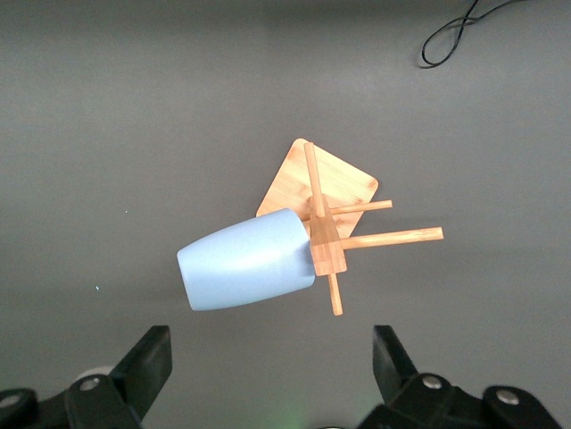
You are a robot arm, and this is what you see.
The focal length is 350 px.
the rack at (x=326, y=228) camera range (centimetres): 31.9
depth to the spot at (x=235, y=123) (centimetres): 59.3
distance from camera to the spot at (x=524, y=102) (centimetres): 56.7
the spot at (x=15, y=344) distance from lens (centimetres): 67.4
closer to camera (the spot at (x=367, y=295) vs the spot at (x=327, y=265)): spot at (x=327, y=265)
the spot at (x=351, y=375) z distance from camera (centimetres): 65.2
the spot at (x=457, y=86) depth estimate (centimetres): 56.8
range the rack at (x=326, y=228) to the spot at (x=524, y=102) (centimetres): 47.7
